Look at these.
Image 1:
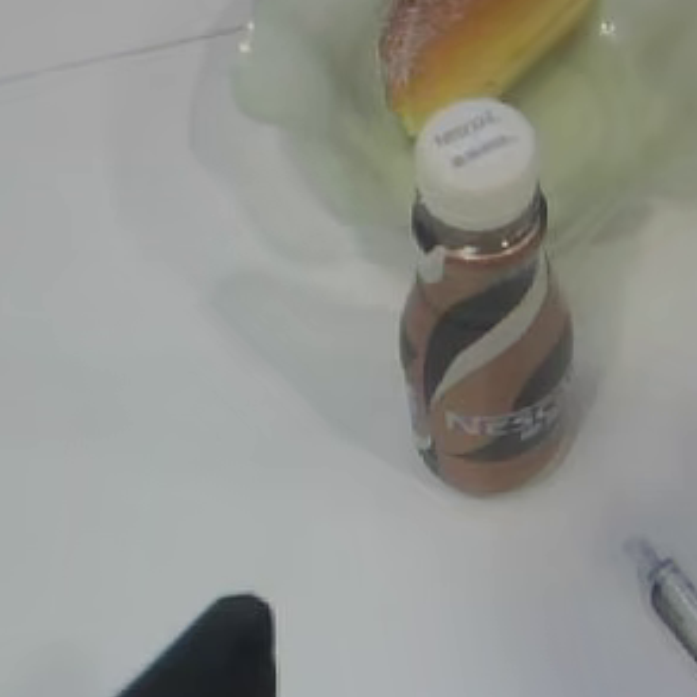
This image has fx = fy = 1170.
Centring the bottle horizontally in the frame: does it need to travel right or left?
Left.
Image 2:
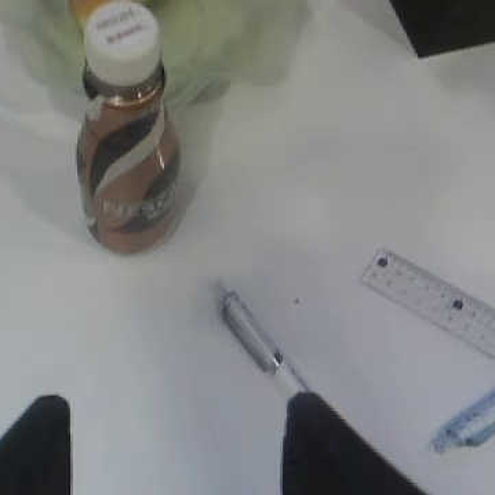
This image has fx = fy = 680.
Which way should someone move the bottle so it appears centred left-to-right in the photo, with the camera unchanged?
Right.
